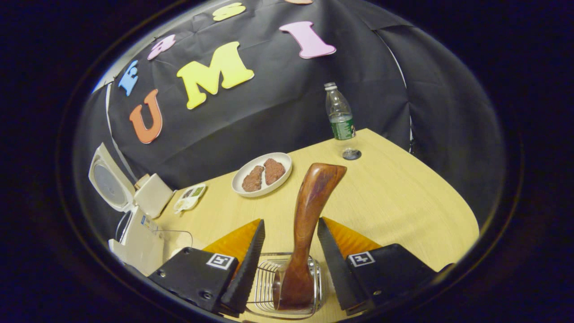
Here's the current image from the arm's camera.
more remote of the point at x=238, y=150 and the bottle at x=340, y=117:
the point at x=238, y=150
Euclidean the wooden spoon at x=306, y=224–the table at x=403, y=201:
213 millimeters
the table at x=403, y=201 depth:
190 millimeters
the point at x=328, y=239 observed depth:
108 millimeters
